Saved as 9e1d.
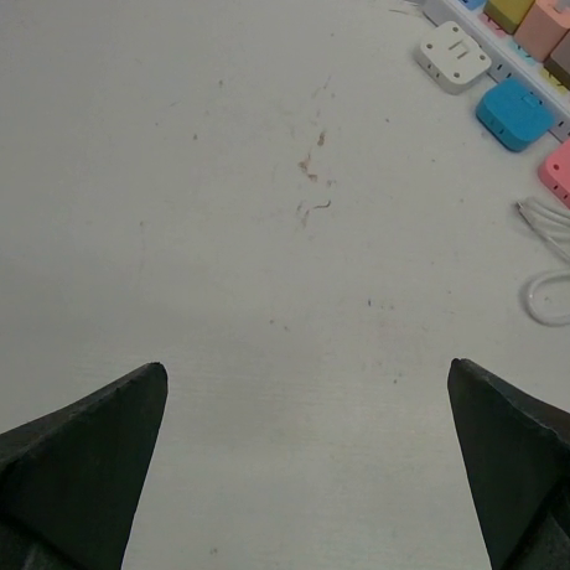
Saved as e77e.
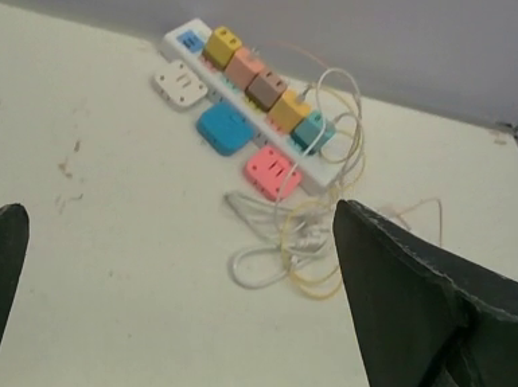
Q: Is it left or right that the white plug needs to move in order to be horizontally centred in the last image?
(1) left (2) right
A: 2
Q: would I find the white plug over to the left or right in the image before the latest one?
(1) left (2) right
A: 2
